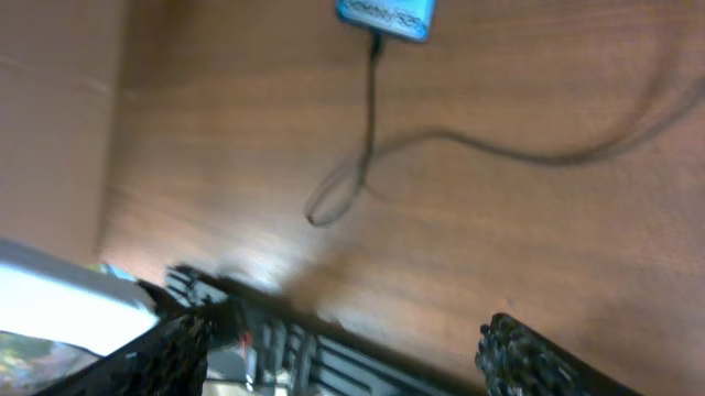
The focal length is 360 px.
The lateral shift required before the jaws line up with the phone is 1.5 inches right.
